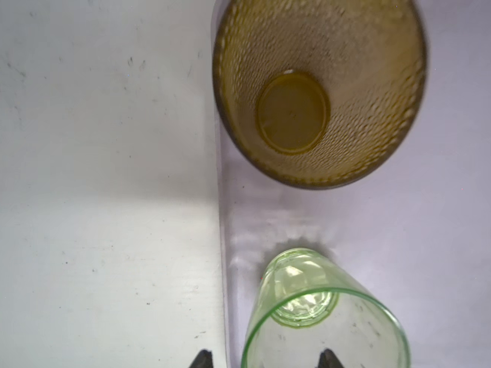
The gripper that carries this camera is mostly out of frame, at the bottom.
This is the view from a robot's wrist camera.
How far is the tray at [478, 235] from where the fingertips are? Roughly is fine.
176 millimeters
